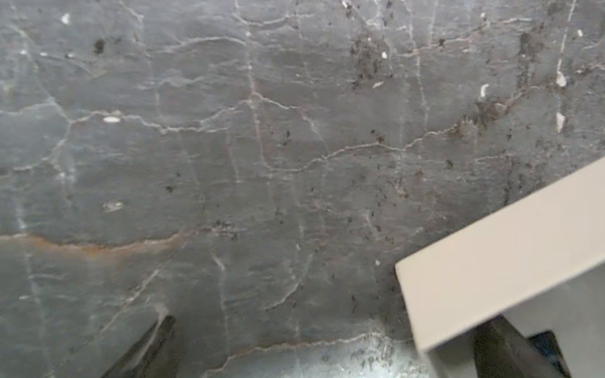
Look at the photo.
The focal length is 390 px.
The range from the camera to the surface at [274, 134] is 10.0 centimeters.
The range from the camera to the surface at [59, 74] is 8.7 centimeters.
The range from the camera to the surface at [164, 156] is 9.6 centimeters.
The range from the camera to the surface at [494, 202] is 11.8 centimeters.
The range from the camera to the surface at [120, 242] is 9.8 centimeters.
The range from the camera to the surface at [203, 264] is 10.4 centimeters.
